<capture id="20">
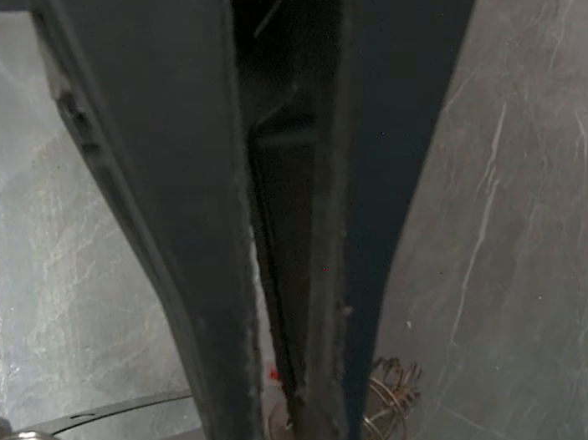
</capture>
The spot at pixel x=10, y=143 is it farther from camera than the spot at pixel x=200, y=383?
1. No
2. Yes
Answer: 2. Yes
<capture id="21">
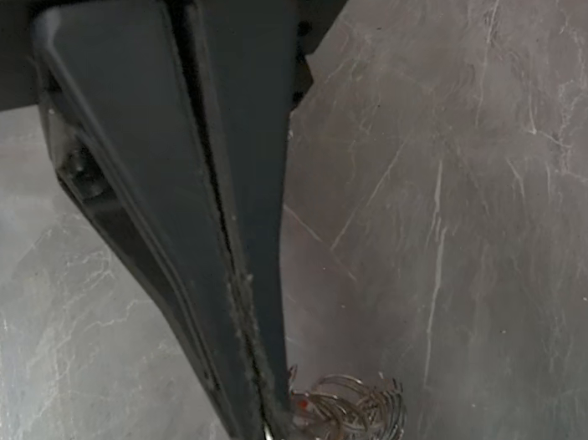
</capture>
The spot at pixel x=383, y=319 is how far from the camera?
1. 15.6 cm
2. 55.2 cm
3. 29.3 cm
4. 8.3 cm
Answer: 3. 29.3 cm
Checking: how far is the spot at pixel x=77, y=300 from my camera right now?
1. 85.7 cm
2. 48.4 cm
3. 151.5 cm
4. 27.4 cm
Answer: 4. 27.4 cm
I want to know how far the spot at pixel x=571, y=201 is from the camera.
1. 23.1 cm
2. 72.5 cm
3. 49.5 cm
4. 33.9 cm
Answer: 4. 33.9 cm
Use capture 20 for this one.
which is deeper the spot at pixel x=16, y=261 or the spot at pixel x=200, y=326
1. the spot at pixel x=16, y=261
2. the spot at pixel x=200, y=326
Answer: 1. the spot at pixel x=16, y=261
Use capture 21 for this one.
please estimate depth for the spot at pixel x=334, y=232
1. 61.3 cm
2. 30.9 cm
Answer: 2. 30.9 cm
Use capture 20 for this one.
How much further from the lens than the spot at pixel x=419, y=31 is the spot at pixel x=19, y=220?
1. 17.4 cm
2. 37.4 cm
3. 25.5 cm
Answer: 1. 17.4 cm
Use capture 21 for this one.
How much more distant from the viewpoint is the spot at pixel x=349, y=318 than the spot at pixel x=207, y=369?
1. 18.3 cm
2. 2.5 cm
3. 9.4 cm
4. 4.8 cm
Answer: 1. 18.3 cm
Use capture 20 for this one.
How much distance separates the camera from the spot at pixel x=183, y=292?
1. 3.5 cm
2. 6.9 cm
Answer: 2. 6.9 cm
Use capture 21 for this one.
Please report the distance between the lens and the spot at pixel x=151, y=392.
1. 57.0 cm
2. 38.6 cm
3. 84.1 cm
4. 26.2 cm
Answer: 4. 26.2 cm
